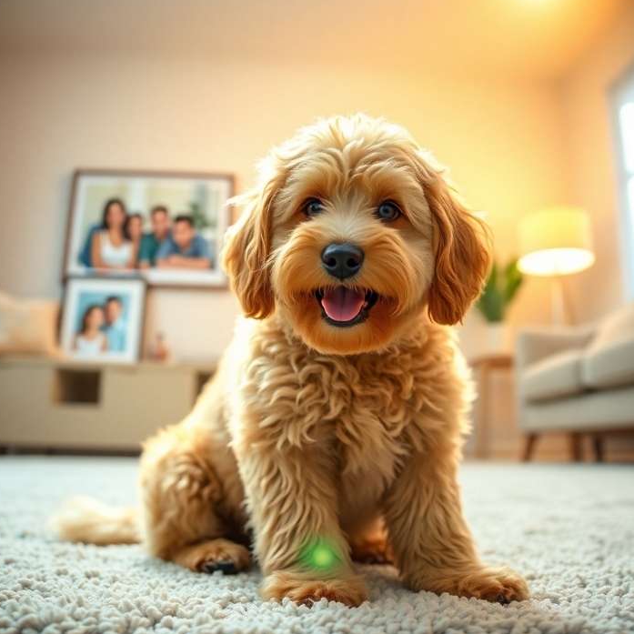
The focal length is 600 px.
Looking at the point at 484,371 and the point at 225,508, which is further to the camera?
the point at 484,371

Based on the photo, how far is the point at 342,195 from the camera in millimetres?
1148

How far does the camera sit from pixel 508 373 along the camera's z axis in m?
6.32

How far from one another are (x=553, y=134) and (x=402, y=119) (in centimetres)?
174

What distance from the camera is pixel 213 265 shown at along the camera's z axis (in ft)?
20.5

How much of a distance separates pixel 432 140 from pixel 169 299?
3.32 m

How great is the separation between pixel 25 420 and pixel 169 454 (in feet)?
13.7

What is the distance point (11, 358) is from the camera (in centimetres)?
501

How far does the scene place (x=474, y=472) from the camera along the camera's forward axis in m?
3.75

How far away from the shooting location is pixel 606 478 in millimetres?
3238

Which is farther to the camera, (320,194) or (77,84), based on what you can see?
(77,84)

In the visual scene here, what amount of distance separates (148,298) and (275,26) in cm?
299

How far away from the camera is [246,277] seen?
3.99ft

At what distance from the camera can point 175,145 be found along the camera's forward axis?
647 centimetres

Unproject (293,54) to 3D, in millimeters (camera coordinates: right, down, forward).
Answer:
(-251, -2789, 6392)

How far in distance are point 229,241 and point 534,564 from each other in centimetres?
92

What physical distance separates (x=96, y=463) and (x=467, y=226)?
388 cm

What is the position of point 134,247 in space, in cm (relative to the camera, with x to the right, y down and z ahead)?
(-187, -71, 616)

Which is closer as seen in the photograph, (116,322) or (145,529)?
(145,529)

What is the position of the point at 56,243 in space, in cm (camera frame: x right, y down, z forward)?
(-271, -77, 626)

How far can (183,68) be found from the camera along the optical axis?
659 cm
